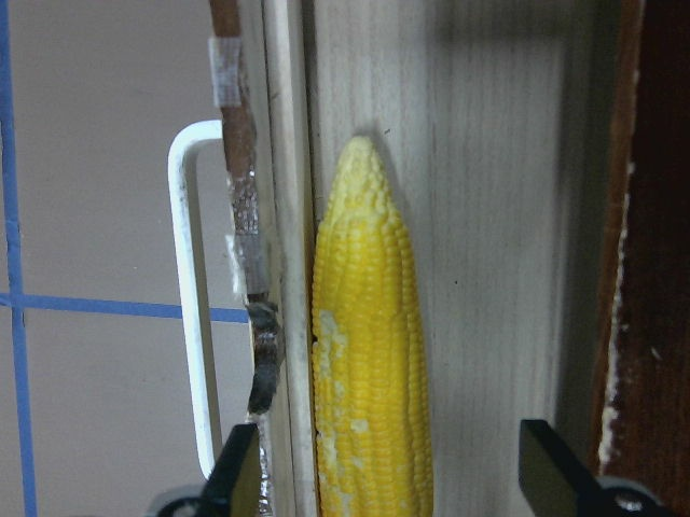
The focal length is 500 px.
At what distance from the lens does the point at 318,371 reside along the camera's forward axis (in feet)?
0.666

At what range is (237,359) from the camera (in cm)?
37.8

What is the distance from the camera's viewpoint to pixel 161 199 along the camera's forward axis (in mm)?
360

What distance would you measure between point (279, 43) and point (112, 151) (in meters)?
0.222

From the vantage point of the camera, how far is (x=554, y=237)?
0.219 m

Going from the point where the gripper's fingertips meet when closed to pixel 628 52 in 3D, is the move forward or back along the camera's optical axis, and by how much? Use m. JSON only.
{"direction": "back", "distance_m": 0.020}

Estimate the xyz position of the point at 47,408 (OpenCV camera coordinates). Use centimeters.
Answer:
(-23.8, 11.9, 39.2)

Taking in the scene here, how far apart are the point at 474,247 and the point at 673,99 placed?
9.6 cm

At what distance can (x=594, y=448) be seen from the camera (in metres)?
0.165

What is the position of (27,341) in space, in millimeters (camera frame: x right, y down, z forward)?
(-248, 65, 383)

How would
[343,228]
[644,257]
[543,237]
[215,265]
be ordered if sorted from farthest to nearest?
[215,265] → [543,237] → [343,228] → [644,257]

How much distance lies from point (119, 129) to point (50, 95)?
2.11 inches

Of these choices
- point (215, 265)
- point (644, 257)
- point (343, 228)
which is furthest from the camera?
point (215, 265)

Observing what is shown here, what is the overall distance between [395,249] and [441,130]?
0.057 meters

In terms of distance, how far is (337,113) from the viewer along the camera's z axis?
0.208 meters

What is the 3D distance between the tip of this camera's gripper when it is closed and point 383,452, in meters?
0.044

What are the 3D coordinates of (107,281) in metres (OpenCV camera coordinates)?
(-0.181, 0.018, 0.371)

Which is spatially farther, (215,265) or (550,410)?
(215,265)

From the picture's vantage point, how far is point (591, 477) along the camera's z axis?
11.5cm

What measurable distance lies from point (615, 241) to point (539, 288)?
0.252ft

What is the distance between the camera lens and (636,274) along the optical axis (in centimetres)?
14.8

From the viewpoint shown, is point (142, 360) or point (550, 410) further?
point (142, 360)

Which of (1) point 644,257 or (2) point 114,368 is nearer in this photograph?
(1) point 644,257

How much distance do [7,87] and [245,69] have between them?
0.281 meters

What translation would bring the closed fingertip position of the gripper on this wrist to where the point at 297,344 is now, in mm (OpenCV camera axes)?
(-33, -23, 42)

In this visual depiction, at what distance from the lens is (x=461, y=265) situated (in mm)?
220

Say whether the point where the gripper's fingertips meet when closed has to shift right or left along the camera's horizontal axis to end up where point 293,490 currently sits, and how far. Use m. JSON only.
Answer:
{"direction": "left", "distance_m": 0.036}
